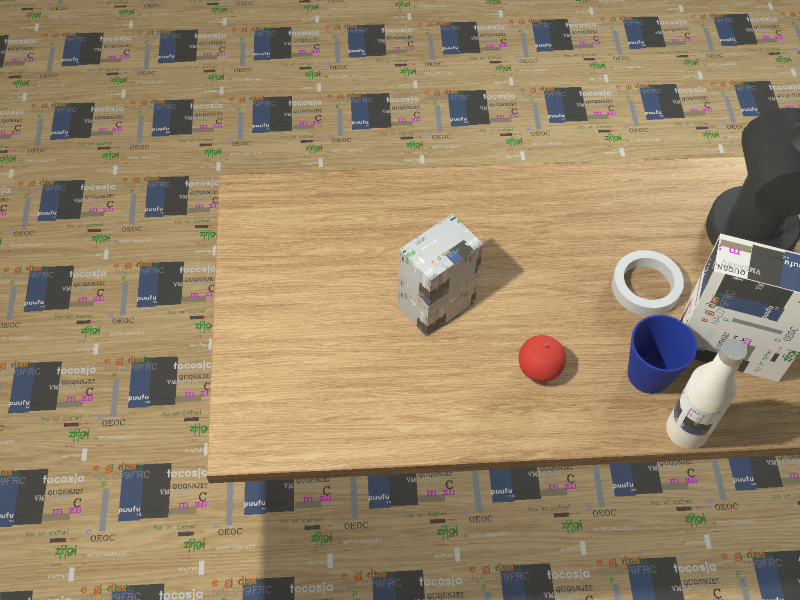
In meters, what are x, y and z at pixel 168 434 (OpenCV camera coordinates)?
(-0.484, 0.281, 2.192)

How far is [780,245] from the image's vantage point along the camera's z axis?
5.259 feet

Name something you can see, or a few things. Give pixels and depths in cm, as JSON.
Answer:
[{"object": "bottle", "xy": [706, 397], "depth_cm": 134.0}]

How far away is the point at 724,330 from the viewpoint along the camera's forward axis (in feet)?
4.766

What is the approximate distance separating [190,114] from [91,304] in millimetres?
590

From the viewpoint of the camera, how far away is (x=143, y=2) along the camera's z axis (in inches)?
112.99

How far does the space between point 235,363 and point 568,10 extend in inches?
69.68

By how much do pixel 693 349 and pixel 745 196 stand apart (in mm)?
278

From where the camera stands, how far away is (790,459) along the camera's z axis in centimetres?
218.6

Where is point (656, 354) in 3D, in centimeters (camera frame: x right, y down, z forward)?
(37.3, 7.9, 152.6)

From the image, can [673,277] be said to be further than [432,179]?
No

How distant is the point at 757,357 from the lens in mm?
1482

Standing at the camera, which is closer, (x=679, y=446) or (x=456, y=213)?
(x=679, y=446)

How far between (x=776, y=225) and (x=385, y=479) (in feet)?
3.132

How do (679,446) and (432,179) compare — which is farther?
(432,179)

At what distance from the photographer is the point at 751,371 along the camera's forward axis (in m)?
1.516

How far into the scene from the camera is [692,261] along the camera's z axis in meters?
1.627

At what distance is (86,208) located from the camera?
2.498m
